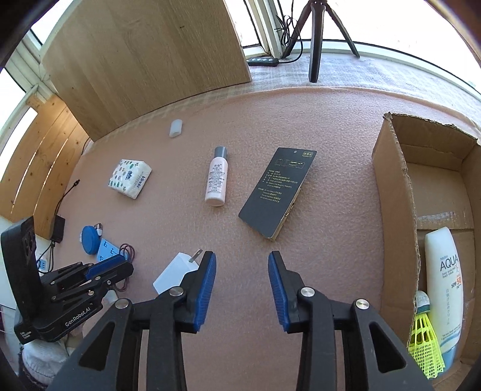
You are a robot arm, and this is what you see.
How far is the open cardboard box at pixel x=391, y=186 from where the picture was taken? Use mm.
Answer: 113 mm
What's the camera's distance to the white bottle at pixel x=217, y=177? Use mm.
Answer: 190 mm
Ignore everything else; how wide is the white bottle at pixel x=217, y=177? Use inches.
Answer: 0.8 in
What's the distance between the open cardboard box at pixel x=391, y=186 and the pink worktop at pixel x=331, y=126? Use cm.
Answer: 11.5 cm
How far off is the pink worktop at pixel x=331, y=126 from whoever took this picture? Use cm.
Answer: 19.3 cm
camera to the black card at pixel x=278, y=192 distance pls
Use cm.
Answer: 16.9 cm
